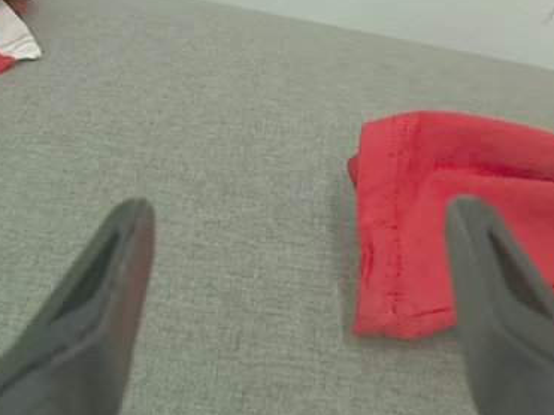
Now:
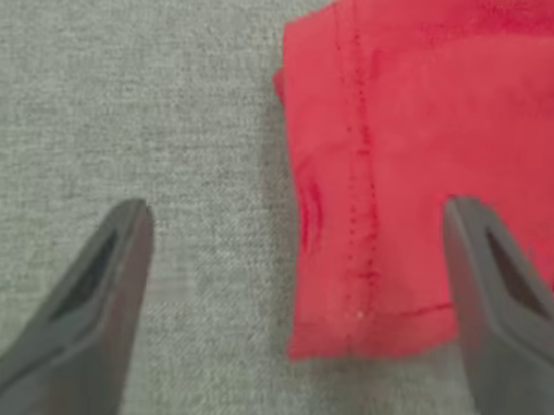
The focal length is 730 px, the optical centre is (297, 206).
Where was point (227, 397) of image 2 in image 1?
[352, 348]
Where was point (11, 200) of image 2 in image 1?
[238, 233]
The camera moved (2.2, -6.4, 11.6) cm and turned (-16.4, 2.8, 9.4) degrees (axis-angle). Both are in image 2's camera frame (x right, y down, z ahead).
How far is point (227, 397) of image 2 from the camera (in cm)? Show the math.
In image 1: (352, 348)
Lens distortion: small
Corrected for the turn = (352, 348) rotated by (16.4, -2.8, -9.4) degrees = (321, 130)
Parallax in y = 130 − 397 = -267 px
Pixels from centre = 130 − 206 = -76 px
Depth = (focal length × move down − pixels from centre × move ahead) / parallax = (730 × (-6.4) − (-76) × 11.6) / (-267) = (-4672 − (-881.6)) / (-267) = -3790.4 / (-267) = 14.2 cm
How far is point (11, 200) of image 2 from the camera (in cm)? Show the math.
In image 1: (238, 233)
Lens distortion: small
Corrected for the turn = (238, 233) rotated by (16.4, -2.8, -9.4) degrees = (187, 34)
Parallax in x = 187 − 11 = 176 px
Pixels from centre = 187 − 297 = -110 px
Depth = (focal length × move right − pixels from centre × move ahead) / parallax = (730 × 2.2 − (-110) × 11.6) / 176 = (1606 − (-1276)) / 176 = 2882 / 176 = 16.4 cm
